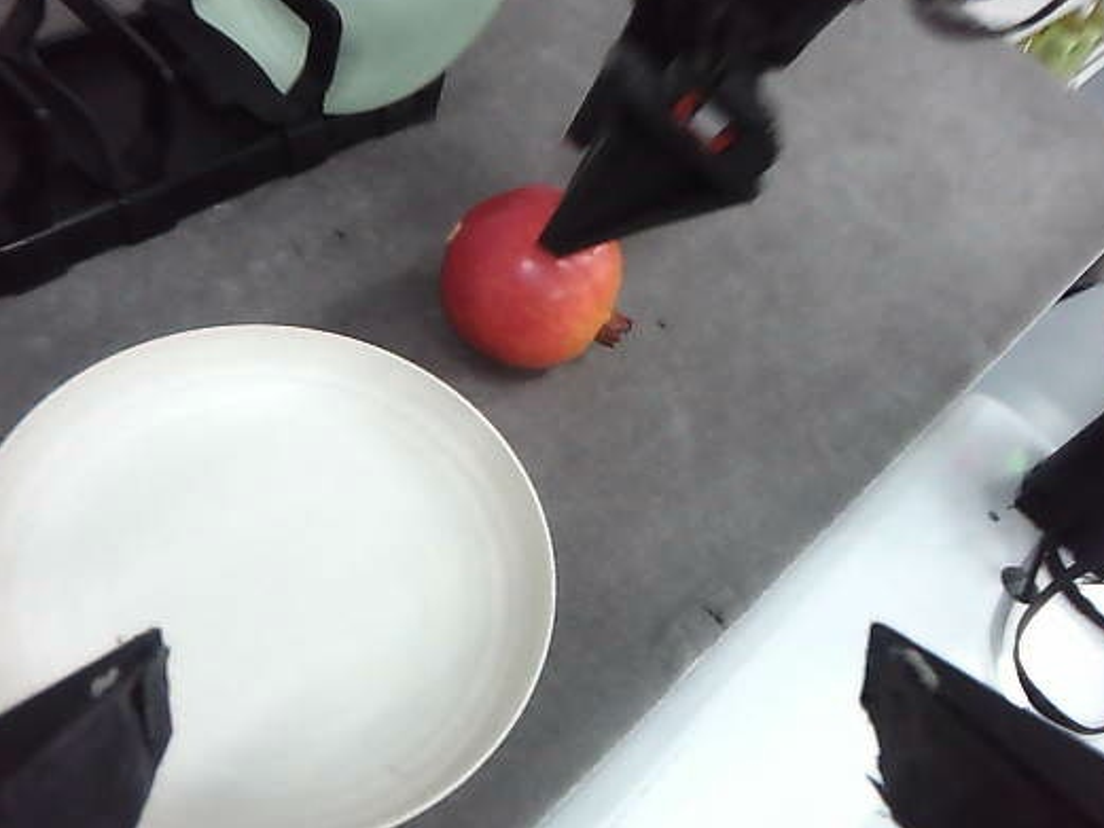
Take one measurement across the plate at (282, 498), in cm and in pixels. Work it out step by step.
Physical size ~ 20.0 cm
Opposite edges: (39, 405), (481, 761)
Size in pixels = sqrt((481 - 39)**2 + (761 - 405)**2) = 568 px
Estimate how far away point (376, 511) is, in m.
0.386
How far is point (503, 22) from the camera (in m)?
0.609
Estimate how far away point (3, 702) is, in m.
0.295
